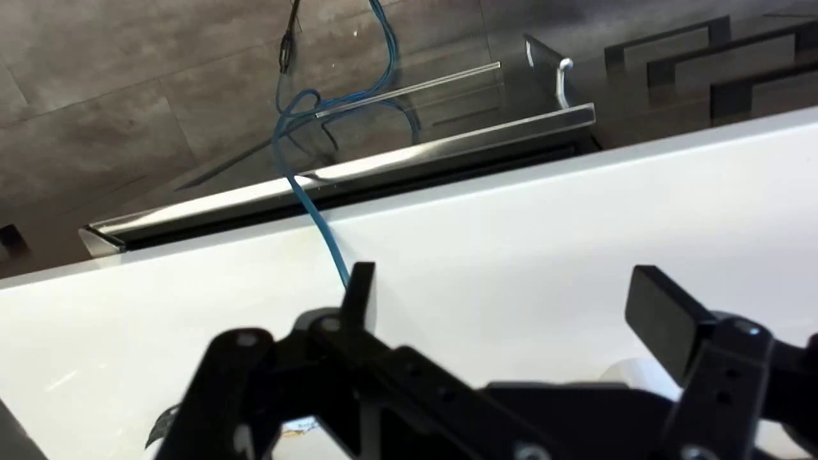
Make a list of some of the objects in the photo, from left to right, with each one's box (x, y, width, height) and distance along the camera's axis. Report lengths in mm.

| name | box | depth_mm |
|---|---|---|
| black drawer handle | [604, 16, 127, 55] | 888 |
| black drawer handle | [710, 61, 108, 58] | 465 |

